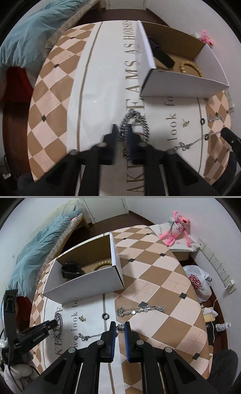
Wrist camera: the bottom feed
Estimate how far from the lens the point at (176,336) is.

I'd say 5.0 inches.

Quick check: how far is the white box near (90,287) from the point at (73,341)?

I get 4.9 inches.

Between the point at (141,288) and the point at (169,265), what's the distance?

roughly 3.6 inches

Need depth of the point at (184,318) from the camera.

Estimated at 5.3 inches.

